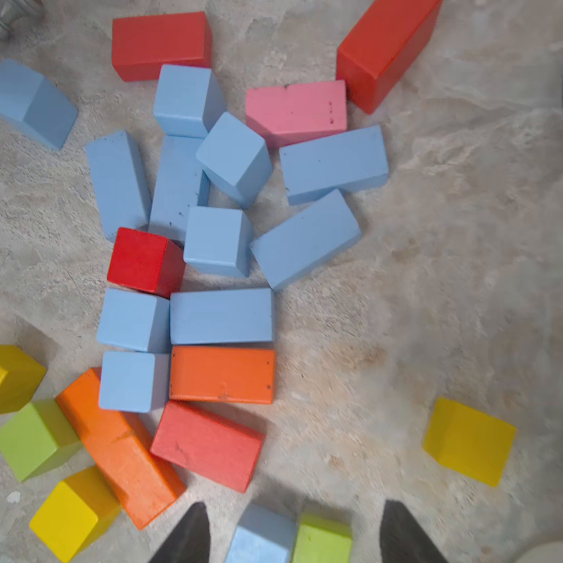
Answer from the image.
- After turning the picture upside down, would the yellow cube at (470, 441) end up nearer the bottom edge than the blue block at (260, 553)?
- Yes
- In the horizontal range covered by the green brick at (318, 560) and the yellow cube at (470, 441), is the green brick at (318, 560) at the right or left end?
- Left
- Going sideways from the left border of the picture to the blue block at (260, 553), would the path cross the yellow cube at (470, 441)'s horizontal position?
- No
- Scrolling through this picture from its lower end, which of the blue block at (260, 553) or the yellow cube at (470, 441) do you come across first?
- The blue block
